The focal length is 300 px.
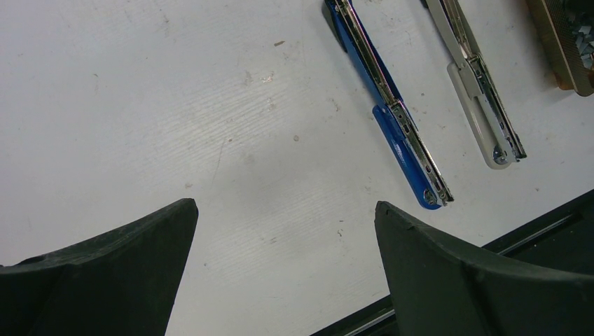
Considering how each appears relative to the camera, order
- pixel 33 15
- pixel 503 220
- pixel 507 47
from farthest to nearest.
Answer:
1. pixel 503 220
2. pixel 507 47
3. pixel 33 15

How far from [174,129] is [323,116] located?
0.17 m

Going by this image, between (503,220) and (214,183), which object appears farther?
(503,220)

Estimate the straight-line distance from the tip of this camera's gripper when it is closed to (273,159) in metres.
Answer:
0.21

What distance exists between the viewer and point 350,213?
1.248 feet

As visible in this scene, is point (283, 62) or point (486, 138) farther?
point (486, 138)

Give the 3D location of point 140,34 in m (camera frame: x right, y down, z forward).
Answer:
(-0.168, -0.149, 0.326)

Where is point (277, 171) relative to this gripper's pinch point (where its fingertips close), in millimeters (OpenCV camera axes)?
(-16, -17, 214)

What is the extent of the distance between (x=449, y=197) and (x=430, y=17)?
0.22 m

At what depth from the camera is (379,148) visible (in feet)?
1.23

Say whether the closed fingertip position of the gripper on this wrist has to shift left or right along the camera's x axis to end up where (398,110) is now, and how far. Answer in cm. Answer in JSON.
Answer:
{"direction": "right", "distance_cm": 12.2}

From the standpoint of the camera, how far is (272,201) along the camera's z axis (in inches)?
14.43

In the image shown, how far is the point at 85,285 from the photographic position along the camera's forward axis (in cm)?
7.2

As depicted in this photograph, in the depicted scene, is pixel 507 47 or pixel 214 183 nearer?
pixel 214 183

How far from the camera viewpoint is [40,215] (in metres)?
0.34

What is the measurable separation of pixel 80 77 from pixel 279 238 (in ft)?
0.94

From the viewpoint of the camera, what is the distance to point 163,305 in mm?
114

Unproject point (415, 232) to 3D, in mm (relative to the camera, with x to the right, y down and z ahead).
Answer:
(39, 20, 100)

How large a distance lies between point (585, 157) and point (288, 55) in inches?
16.87

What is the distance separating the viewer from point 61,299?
0.06 meters

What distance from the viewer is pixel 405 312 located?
0.11m

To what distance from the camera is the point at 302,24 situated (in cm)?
34.6

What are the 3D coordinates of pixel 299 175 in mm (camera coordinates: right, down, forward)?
(5, 4, 367)

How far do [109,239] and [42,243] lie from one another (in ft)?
1.12

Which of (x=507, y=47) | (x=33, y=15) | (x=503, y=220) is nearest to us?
(x=33, y=15)

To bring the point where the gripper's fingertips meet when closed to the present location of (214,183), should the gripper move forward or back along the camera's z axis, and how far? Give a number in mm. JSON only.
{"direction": "forward", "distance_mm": 206}

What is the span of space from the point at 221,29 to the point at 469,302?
13.77 inches
